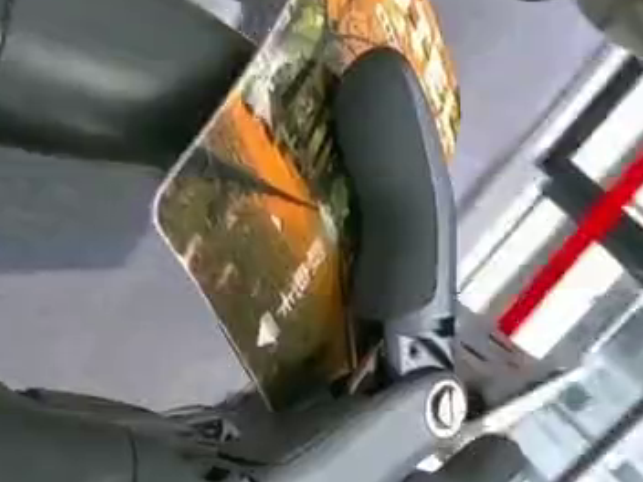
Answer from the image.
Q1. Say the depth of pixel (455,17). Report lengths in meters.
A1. Somewhere near 2.601 meters.

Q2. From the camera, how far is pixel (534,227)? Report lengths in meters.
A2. 4.356 meters, roughly.

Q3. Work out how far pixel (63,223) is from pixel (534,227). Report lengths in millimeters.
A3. Approximately 2957 millimeters.

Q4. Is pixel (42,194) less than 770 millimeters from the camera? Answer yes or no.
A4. no

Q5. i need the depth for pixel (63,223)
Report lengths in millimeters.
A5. Close to 2043 millimeters.

